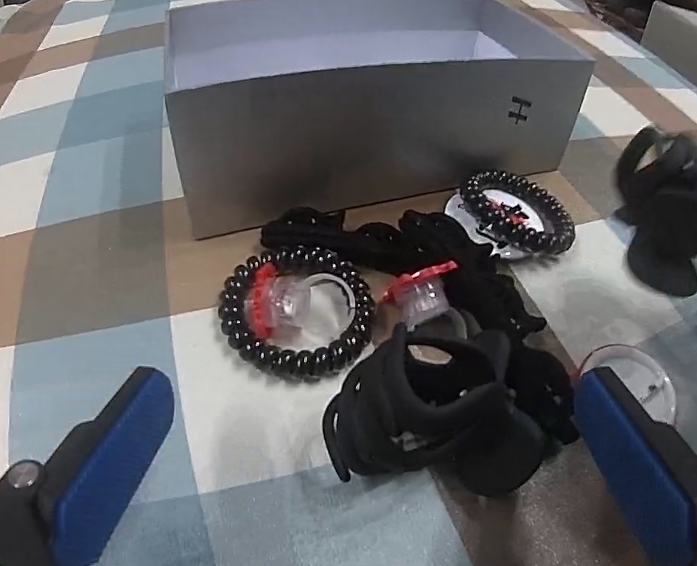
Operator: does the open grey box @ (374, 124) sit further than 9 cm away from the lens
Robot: yes
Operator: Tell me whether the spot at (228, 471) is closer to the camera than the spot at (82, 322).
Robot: yes
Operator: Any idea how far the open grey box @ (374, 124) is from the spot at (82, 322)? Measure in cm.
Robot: about 13.0 cm
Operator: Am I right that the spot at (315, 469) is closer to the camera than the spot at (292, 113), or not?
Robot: yes
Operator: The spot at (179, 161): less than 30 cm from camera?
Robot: yes
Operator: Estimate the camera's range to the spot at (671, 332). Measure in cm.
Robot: about 16.0 cm
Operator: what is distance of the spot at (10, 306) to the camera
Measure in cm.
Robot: about 15.1 cm
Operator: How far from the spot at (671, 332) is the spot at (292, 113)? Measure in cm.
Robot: about 17.0 cm
